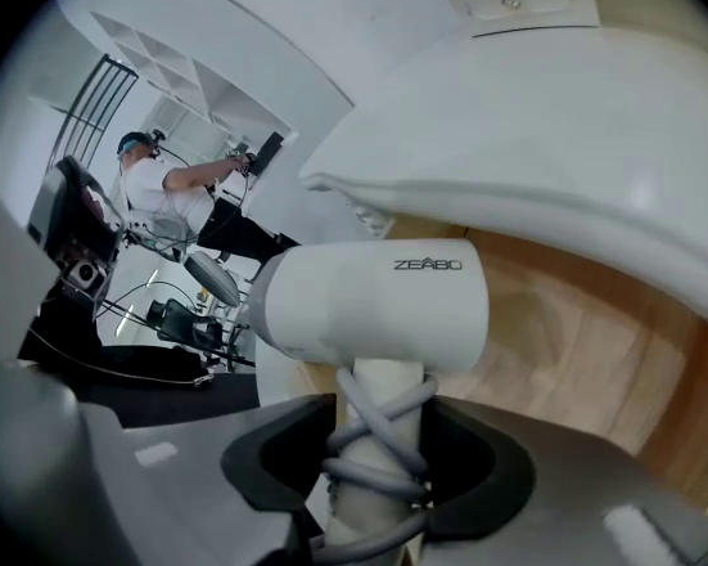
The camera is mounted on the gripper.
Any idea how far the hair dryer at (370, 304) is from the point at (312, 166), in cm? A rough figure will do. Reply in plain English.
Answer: The distance is about 22cm.
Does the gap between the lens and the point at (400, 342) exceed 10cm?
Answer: No.
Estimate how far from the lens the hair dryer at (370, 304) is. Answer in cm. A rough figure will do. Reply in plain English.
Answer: 8cm from the camera.
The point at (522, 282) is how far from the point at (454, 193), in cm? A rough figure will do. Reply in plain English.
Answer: I get 13cm.
